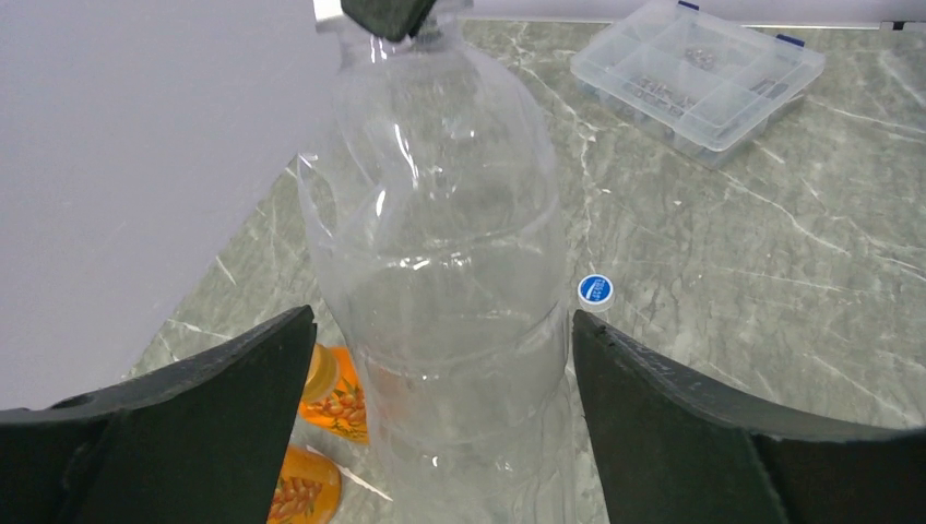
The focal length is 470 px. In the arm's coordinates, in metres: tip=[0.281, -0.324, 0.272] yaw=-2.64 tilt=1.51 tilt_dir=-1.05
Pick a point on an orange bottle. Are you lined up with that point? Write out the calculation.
Orange bottle: pixel (332, 404)
Going straight down, the gripper lands at: (558, 479)
Gap right in the picture ~ -0.144 m
Gap up in the picture ~ 0.040 m
Picture right, in the arm's axes = (cos(yaw), sin(yaw)) = (cos(-2.64), sin(-2.64)) = (-0.877, -0.481)
Picture up, in the arm's axes = (-sin(yaw), cos(yaw)) = (0.481, -0.877)
Move = gap right * picture right + gap up * picture up = -0.144 * (-0.877, -0.481) + 0.040 * (0.481, -0.877) = (0.146, 0.034) m
Target = tip + move = (0.281, -0.324) + (0.146, 0.034) = (0.427, -0.290) m
Distance to move = sqrt(0.146**2 + 0.034**2) = 0.150 m
Lined up (within 0.02 m)? 0.150 >= 0.02, so no
